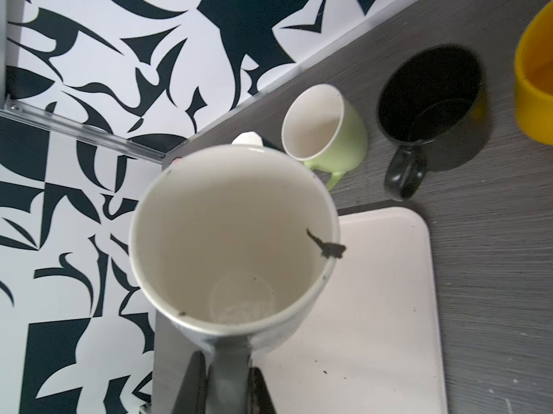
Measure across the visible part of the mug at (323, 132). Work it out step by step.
Actual size ≈ 11.6 cm
Opposite edges: (293, 102), (357, 166)
Size in the image = √((357 - 293)² + (166 - 102)²) = 91 px
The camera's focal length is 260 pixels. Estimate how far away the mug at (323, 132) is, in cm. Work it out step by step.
Depth = focal length · actual size / size in the image = 260 · 11.6 / 91 = 33.1 cm
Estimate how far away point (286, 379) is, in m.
0.410
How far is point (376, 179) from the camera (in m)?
0.343
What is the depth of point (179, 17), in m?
0.408
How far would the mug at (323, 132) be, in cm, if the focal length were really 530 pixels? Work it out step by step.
Depth = focal length · actual size / size in the image = 530 · 11.6 / 91 = 67.6 cm
